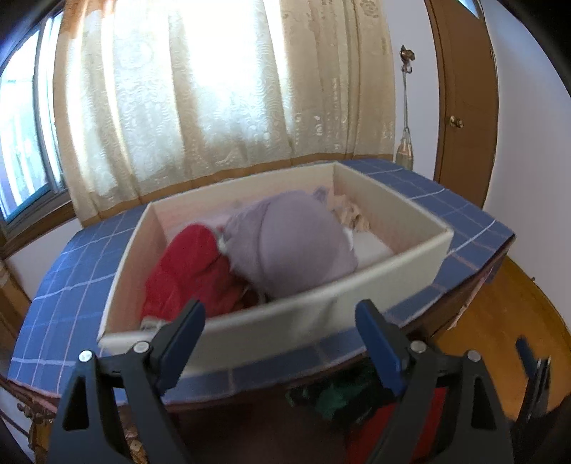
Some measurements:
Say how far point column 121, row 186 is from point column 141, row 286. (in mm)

492

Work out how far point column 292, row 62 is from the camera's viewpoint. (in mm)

452

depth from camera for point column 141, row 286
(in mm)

224

